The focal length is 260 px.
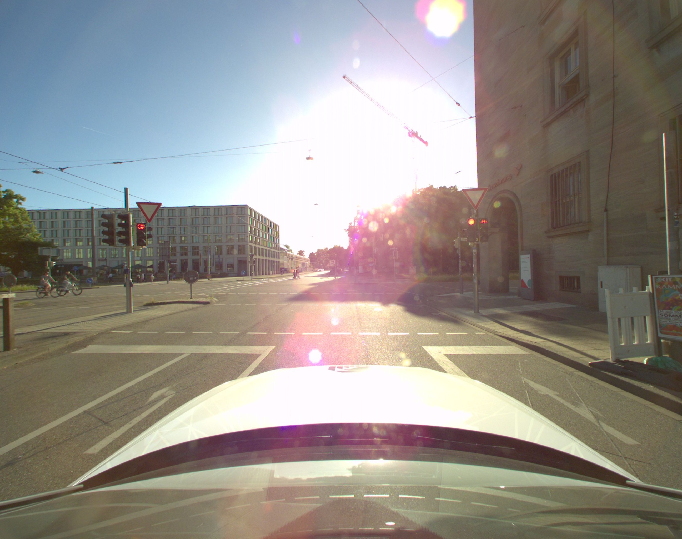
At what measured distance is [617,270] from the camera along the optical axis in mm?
6755

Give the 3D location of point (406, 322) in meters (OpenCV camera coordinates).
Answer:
(1.76, 1.56, 7.39)

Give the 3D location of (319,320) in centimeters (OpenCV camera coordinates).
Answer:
(-83, 160, 790)

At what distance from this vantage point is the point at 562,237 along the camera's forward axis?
883cm

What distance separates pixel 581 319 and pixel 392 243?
37.0 meters

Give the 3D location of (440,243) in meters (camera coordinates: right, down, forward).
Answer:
(16.11, -4.16, 43.39)

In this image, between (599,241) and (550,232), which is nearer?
(599,241)

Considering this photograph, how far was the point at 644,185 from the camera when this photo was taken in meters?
6.39

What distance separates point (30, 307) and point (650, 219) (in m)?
23.7

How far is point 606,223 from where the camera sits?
728cm

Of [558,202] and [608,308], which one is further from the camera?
[558,202]

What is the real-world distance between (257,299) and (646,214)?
47.1 ft

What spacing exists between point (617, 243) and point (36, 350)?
13629mm

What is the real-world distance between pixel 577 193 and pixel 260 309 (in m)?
11.6

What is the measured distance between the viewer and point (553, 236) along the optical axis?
9178 mm

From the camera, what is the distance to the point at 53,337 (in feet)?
19.5

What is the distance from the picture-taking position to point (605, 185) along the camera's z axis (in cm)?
732

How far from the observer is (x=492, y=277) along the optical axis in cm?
1353

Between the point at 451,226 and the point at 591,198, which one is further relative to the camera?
the point at 451,226

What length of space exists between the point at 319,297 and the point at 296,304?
2.94 meters

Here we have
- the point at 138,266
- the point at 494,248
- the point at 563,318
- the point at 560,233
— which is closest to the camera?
the point at 563,318

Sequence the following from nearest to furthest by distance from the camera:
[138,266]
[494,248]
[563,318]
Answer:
[563,318] → [494,248] → [138,266]

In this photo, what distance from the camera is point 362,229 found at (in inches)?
1899
